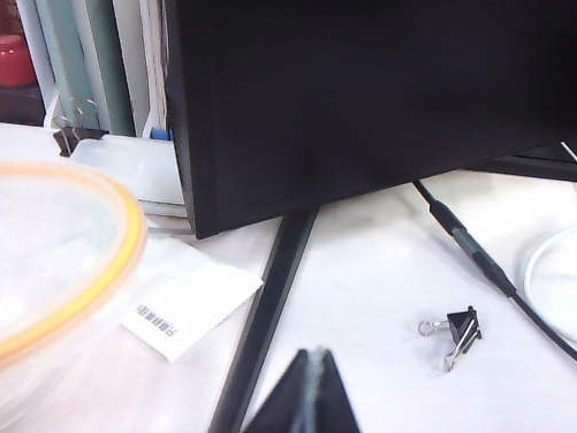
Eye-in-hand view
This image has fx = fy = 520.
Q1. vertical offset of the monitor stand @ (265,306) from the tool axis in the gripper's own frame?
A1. For the arm to point straight at the monitor stand @ (265,306), its up/down shift in the gripper's frame is 15.3 cm down.

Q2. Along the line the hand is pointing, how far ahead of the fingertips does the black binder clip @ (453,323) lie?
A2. It's 15.3 cm.

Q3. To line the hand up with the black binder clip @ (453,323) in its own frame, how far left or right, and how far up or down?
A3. Move the gripper 5.7 cm to the right and 14.9 cm down.

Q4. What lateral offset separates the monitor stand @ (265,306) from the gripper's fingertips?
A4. Maybe 5.4 cm to the left.

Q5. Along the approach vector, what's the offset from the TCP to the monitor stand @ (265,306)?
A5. 16.8 cm from the fingertips.

